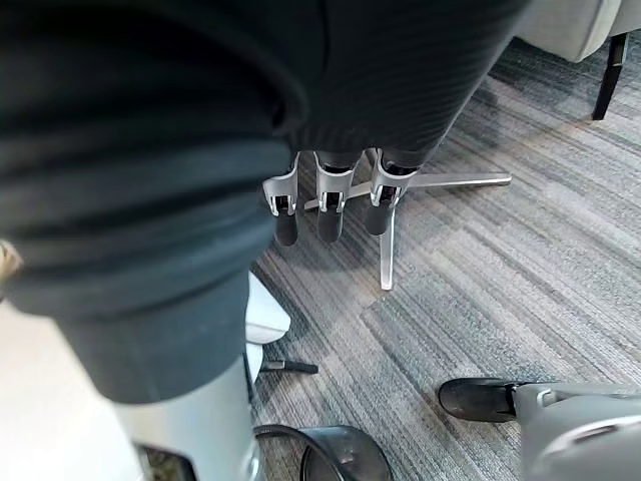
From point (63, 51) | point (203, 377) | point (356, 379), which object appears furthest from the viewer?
point (356, 379)

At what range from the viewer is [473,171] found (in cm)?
66.2

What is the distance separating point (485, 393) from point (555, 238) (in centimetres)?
31.3

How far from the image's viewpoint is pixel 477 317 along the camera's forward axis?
1.850 ft

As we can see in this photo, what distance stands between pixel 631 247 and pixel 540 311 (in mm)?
183

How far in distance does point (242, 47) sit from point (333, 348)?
67.4 centimetres

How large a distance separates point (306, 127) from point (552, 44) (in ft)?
2.48

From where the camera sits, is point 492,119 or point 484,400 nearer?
point 484,400

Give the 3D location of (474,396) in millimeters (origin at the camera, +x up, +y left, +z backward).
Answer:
(-231, -261, -488)

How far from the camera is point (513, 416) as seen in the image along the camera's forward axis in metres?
0.45

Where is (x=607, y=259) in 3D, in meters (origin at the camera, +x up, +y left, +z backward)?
(-0.010, -0.506, -0.513)

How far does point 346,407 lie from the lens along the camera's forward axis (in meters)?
0.62

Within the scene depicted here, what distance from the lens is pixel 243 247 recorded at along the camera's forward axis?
0.06 metres

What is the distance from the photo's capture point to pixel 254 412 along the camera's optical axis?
71.4 centimetres

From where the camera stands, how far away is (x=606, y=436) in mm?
248

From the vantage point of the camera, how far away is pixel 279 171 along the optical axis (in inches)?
2.48

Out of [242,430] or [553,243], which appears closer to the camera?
[242,430]

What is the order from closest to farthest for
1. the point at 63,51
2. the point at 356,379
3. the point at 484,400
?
the point at 63,51, the point at 484,400, the point at 356,379

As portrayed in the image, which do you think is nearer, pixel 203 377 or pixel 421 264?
pixel 203 377

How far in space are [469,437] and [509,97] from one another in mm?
713

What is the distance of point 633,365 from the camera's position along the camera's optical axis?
45.0cm

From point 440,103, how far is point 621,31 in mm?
658

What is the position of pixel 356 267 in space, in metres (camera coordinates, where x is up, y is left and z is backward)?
(-0.033, -0.103, -0.709)
